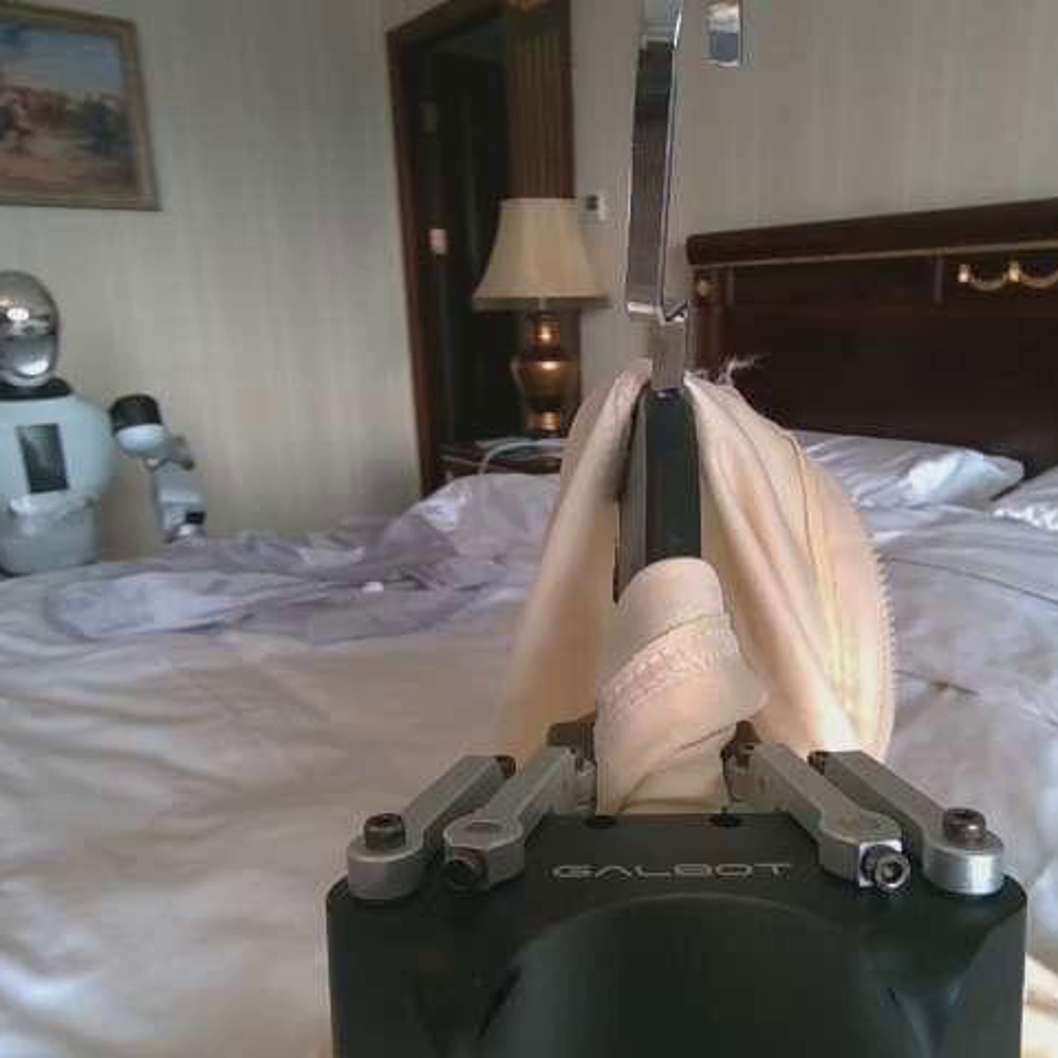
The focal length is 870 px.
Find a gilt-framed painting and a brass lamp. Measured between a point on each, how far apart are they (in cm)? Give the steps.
Gilt-framed painting: at (14, 98), depth ≈ 278.0 cm
Brass lamp: at (538, 274), depth ≈ 257.6 cm
Difference in the image plane ≈ 182.9 cm
Depth difference = 278.0 − 257.6 = 20.4 cm
Distance = √(difference in the image plane² + depth difference²) = √(182.9² + 20.4²) = 184.0 cm
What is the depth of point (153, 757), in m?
0.817
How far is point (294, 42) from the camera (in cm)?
331.2
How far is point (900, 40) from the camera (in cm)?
194.8
